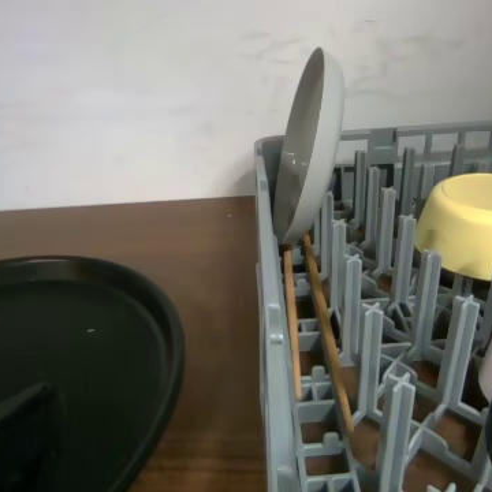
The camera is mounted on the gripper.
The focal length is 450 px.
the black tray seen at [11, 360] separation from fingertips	34.5 cm
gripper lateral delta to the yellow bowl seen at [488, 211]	right: 15.8 cm
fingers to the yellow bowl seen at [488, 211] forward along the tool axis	23.8 cm
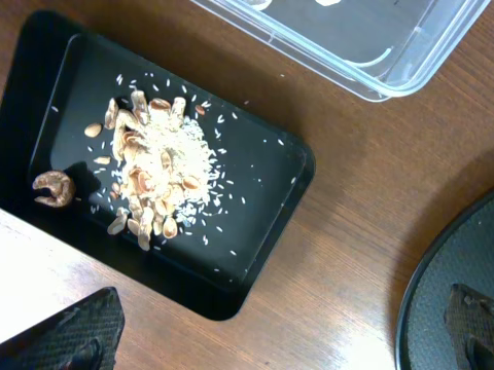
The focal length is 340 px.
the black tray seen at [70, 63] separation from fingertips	32.8 cm
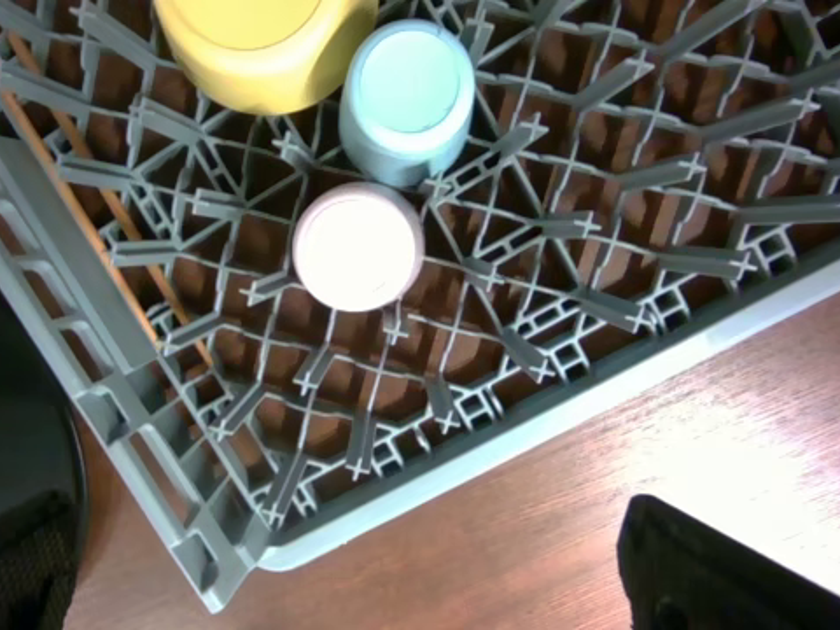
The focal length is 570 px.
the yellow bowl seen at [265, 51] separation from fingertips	23.9 cm
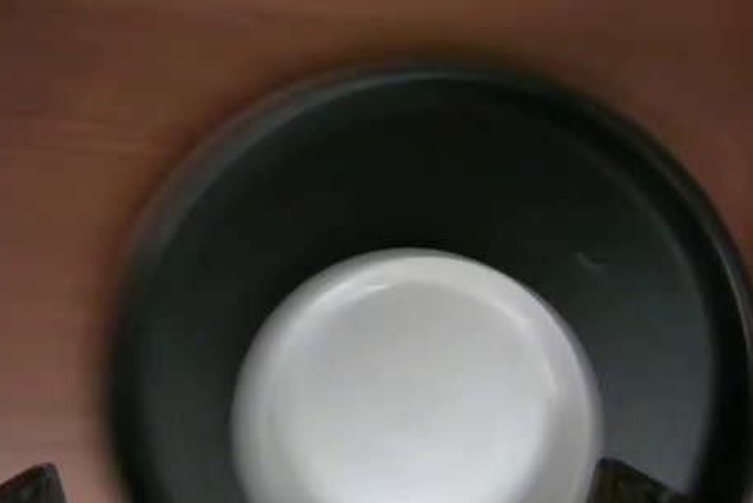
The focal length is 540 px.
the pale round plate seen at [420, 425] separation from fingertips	20.9 cm
